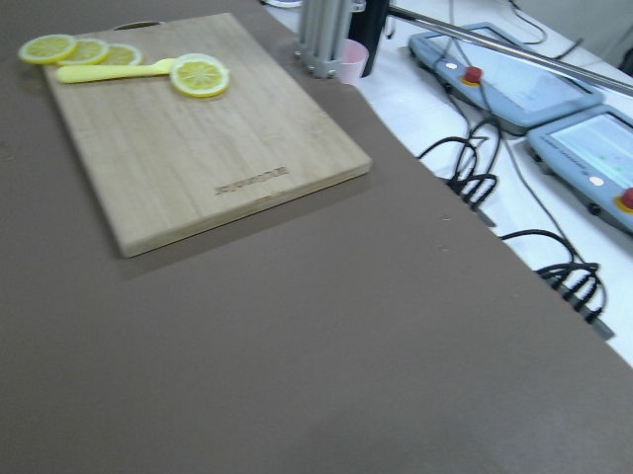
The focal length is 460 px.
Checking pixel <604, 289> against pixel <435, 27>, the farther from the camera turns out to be pixel <435, 27>.
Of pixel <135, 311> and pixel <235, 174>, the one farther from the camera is pixel <235, 174>.
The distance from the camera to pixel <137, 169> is 15.8in.
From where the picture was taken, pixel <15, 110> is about 17.9in away.
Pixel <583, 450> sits 12.0in from the camera.
